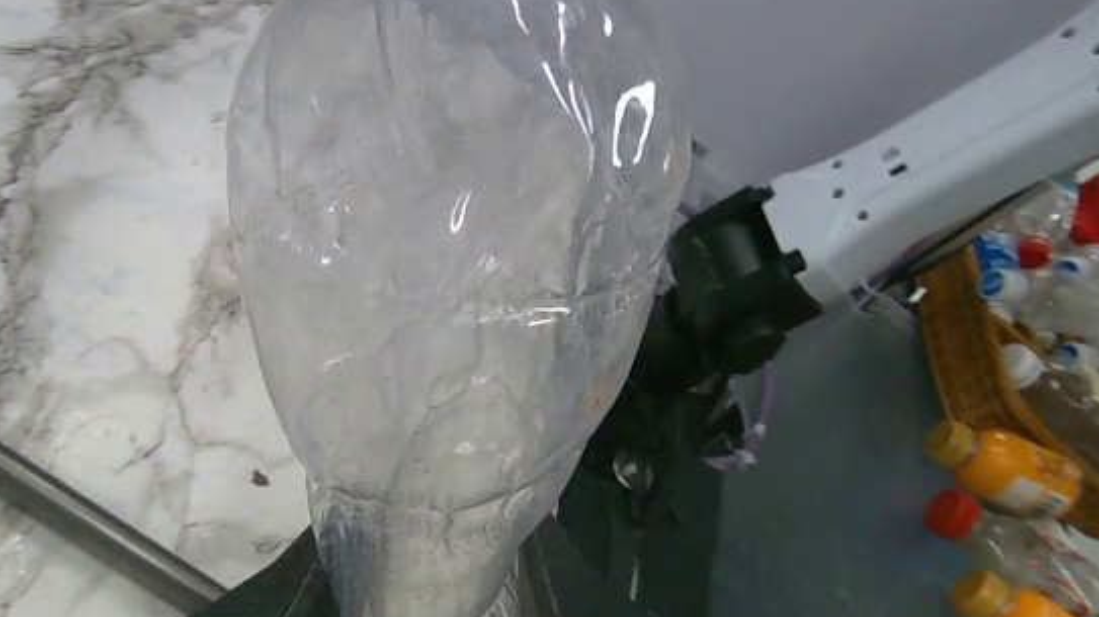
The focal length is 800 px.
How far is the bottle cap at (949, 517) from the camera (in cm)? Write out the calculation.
True size ≈ 4.2 cm
Endpoints: (934, 533), (971, 495)
Size in the image = √((971 − 934)² + (533 − 495)²) = 53 px
Depth = focal length × true size ÷ size in the image = 800 × 4.2 ÷ 53 = 63.4 cm
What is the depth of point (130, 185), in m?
0.423
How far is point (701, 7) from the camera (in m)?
0.653
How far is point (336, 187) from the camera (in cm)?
8.9
